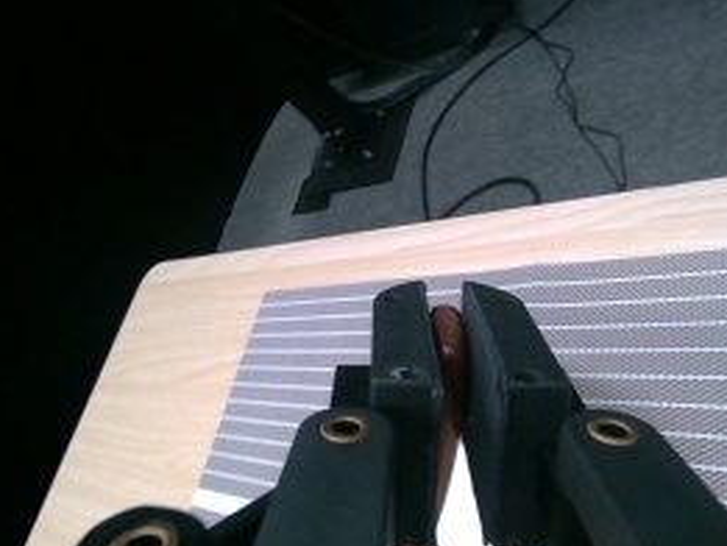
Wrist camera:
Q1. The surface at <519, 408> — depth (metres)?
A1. 0.07 metres

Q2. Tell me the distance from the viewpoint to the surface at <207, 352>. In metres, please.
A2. 0.48 metres

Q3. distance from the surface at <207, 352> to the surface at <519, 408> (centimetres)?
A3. 44 centimetres

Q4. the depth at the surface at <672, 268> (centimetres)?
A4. 28 centimetres

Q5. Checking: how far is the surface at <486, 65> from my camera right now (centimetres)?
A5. 147 centimetres

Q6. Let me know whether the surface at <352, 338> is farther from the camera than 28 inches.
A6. nope

